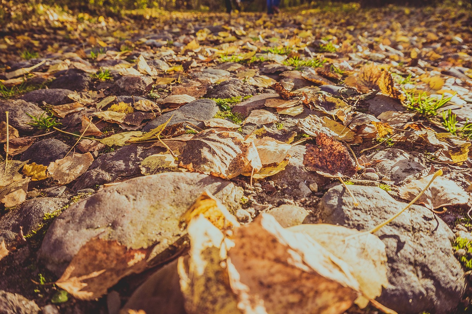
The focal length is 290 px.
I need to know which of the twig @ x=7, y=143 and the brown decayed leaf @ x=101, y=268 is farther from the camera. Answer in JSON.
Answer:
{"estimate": "twig"}
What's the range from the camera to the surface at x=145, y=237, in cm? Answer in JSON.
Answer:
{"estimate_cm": 22.2}
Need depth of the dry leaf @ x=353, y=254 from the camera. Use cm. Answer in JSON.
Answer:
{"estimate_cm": 20.2}
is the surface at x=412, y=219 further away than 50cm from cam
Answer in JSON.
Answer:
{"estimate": false}
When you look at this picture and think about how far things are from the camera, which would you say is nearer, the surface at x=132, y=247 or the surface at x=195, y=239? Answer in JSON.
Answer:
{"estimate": "surface at x=195, y=239"}
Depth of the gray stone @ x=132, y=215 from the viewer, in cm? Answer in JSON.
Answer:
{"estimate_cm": 23.2}
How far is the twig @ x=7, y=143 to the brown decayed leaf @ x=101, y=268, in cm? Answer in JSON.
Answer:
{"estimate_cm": 23.0}
